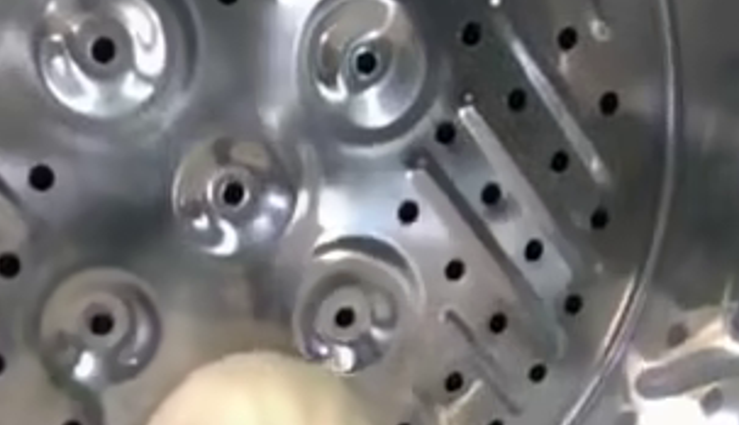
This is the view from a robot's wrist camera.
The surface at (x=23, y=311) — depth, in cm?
The depth is 21.3 centimeters.
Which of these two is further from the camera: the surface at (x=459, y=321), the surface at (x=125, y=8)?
The surface at (x=459, y=321) is more distant.
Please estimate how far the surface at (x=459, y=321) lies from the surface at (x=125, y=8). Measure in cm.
Approximately 13.9 centimeters.
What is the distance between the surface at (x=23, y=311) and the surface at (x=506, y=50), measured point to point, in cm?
Somewhere around 16.1 centimeters.
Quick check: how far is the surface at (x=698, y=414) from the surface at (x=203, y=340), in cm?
About 14.7 centimeters.
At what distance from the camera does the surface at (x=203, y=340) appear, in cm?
It's roughly 23.4 centimeters from the lens.
